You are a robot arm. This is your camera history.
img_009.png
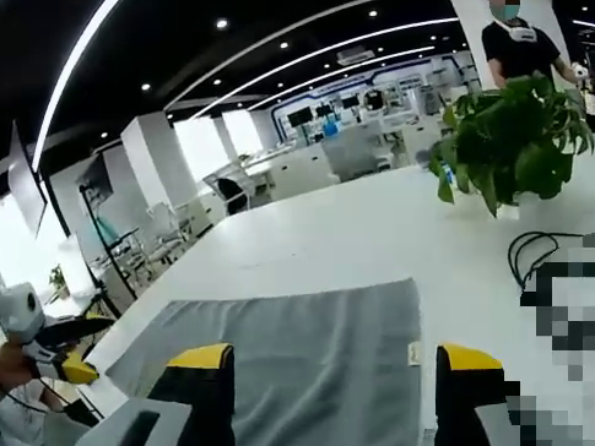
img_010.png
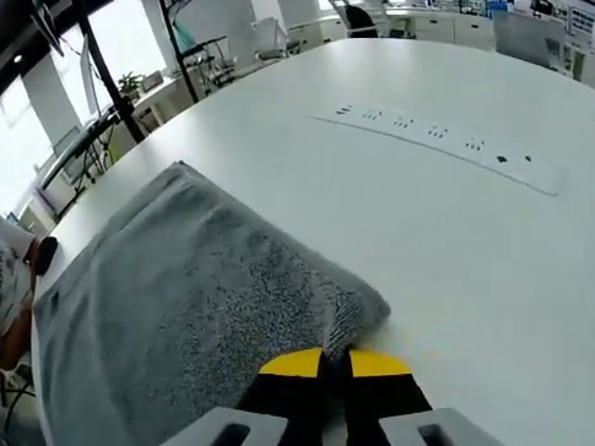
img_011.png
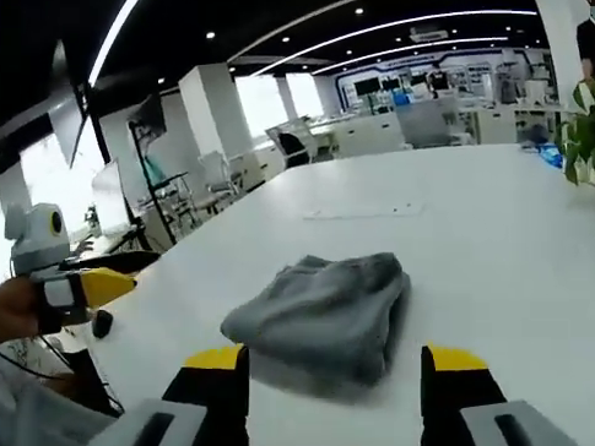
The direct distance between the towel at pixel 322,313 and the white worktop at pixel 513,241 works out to 0.32 metres.
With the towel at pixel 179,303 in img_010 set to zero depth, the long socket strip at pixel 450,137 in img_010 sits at 0.05 metres.
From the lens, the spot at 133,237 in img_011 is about 0.76 metres away.
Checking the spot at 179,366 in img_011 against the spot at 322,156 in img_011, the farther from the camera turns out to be the spot at 322,156 in img_011.
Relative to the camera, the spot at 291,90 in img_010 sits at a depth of 0.44 metres.
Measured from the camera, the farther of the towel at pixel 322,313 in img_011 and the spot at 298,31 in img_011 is the spot at 298,31 in img_011.
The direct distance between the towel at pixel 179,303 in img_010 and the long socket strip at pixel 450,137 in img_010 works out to 0.29 metres.
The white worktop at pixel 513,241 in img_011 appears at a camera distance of 0.30 metres.
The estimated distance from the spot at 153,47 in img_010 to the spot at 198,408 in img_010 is 4.82 metres.
